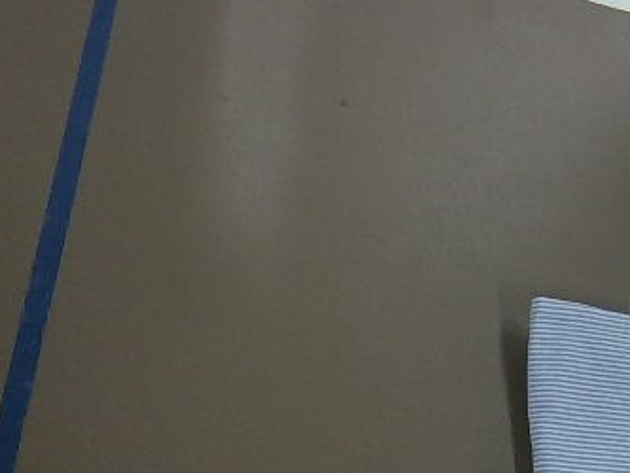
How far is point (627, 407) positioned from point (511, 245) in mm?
101

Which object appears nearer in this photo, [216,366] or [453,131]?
[216,366]

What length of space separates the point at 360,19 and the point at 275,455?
9.45 inches

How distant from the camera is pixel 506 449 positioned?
40.1cm

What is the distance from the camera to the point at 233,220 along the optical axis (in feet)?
1.366

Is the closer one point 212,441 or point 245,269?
point 212,441

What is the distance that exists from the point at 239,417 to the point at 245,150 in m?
0.130

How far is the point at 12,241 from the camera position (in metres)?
0.388

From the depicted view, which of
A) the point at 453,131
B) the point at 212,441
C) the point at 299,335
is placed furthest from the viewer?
the point at 453,131

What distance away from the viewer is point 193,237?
0.408 m

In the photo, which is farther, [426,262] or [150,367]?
[426,262]

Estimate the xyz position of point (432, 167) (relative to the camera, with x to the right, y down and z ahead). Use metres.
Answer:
(0.061, -0.036, 0.457)

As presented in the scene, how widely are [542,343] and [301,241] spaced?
127 millimetres

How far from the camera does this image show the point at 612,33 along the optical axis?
0.531 m

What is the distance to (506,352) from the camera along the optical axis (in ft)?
1.386

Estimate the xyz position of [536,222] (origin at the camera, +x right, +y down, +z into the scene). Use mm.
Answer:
(117, -8, 459)

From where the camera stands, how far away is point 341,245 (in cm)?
42.5

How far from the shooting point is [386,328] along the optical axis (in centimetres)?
41.2

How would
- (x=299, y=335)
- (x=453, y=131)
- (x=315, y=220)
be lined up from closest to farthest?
(x=299, y=335) → (x=315, y=220) → (x=453, y=131)

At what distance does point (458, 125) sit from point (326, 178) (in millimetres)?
85

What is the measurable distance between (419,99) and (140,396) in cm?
21.4

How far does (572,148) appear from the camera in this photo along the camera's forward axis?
48.6 cm

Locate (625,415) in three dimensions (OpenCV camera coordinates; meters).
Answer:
(0.153, 0.088, 0.417)
